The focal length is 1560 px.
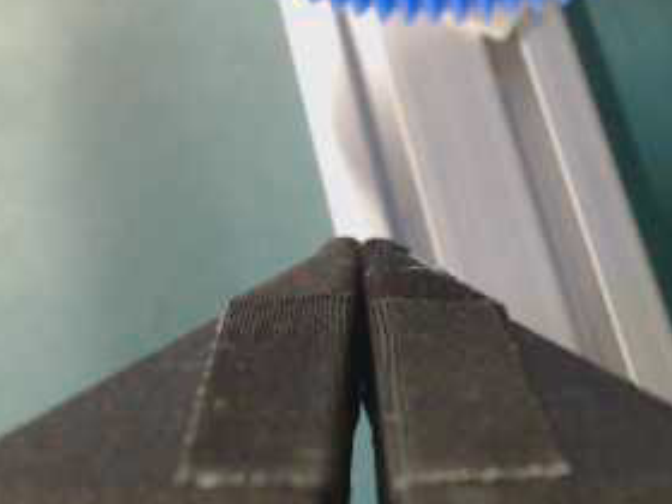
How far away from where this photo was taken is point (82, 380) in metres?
0.332

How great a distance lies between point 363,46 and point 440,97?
0.076ft

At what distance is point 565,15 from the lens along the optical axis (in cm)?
35.5

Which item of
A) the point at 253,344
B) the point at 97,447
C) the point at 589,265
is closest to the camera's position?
the point at 97,447

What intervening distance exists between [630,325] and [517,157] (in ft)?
0.142

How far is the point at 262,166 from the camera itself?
0.349m

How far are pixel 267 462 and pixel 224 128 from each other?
0.854 feet

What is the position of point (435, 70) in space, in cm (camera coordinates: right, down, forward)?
(2.1, -3.8, 33.0)

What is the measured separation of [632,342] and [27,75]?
0.526ft

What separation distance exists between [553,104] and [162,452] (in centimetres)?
23.4

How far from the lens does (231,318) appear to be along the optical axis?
127mm

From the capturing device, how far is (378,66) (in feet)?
1.103

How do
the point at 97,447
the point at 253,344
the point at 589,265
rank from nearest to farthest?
the point at 97,447
the point at 253,344
the point at 589,265

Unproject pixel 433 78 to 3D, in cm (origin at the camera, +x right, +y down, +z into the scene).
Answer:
(2.1, -3.7, 32.9)

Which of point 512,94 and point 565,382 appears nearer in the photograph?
point 565,382

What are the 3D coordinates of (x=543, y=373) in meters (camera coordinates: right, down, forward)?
(0.015, 0.009, 0.113)

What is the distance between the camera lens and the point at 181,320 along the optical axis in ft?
1.097

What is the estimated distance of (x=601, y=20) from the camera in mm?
353

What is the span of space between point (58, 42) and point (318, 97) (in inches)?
3.03

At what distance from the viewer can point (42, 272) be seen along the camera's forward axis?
345mm

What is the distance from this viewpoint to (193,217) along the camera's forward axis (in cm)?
34.6

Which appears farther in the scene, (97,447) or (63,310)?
(63,310)

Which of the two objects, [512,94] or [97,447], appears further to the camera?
[512,94]
